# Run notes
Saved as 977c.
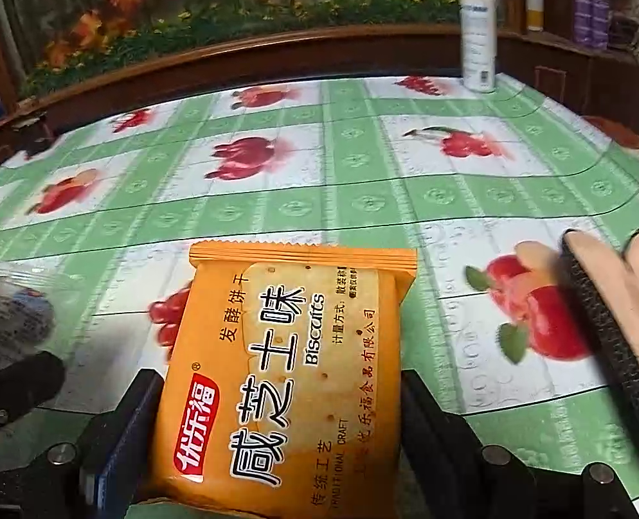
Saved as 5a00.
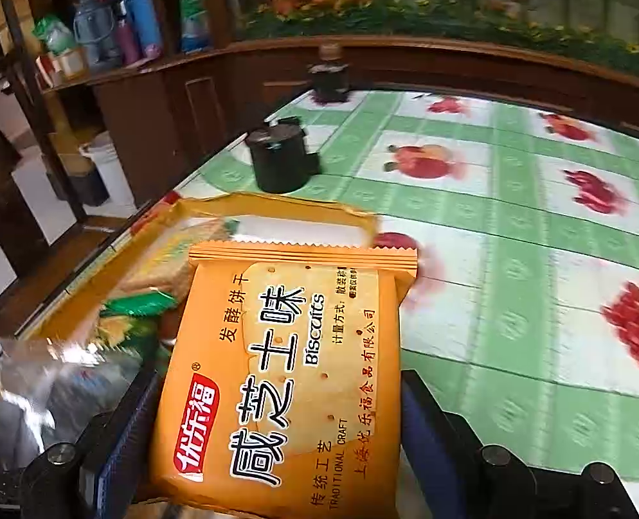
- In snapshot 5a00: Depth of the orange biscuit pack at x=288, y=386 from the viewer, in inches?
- 4.1 inches.
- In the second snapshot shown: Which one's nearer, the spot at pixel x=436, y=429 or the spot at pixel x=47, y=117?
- The spot at pixel x=436, y=429.
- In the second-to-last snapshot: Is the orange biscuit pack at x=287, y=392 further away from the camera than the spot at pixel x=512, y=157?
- No.
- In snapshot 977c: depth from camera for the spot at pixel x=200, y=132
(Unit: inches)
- 16.9 inches.
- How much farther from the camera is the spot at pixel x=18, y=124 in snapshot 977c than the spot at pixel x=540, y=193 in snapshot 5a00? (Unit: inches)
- 4.3 inches.
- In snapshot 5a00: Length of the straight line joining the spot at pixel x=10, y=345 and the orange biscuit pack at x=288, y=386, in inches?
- 5.6 inches.
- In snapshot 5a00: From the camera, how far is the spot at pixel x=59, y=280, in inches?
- 28.9 inches.
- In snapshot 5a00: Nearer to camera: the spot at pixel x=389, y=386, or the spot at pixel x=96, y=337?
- The spot at pixel x=389, y=386.
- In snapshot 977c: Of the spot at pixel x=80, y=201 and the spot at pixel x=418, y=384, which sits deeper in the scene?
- The spot at pixel x=80, y=201.
